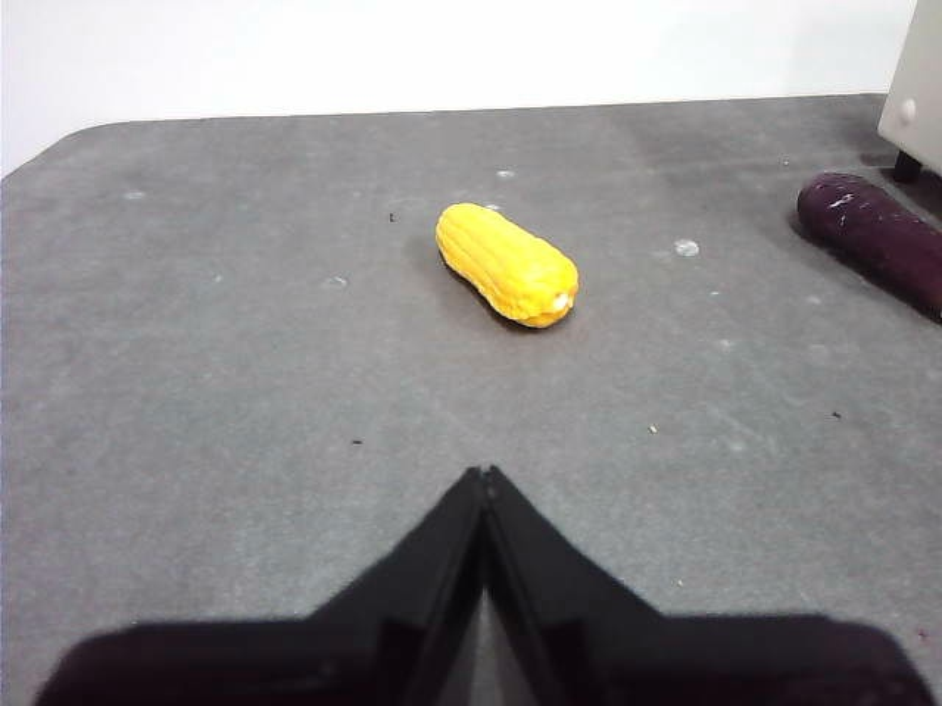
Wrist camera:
Operator: Give the horizontal offset in the image from the fingertips to the yellow corn cob at (507, 265).
Robot: 0.5 inches to the right
Operator: Along the approach axis only, how far from the fingertips to the yellow corn cob at (507, 265)?
Robot: 9.8 inches
